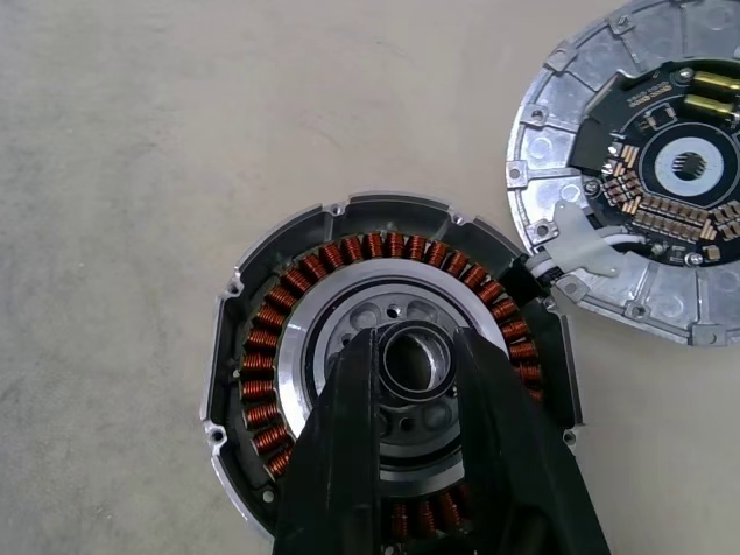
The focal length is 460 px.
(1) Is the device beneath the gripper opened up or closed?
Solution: It is opened up, with its insides exposed.
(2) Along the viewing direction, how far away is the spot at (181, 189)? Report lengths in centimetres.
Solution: 13.8
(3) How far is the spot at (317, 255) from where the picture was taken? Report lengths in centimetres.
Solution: 11.5
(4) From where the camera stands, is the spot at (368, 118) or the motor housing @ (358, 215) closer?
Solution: motor housing @ (358, 215)
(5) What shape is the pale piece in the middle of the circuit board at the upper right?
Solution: It is a round, flat ring with a hole in the middle.
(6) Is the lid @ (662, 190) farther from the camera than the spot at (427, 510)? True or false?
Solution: True.
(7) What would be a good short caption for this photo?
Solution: Gripper over an opened electric motor
